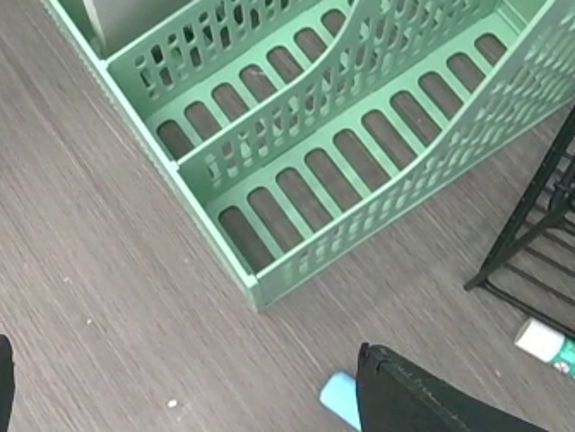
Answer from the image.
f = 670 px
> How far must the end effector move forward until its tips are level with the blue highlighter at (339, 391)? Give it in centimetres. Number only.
12.8
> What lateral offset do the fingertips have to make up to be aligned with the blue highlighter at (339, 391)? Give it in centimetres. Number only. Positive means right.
9.2
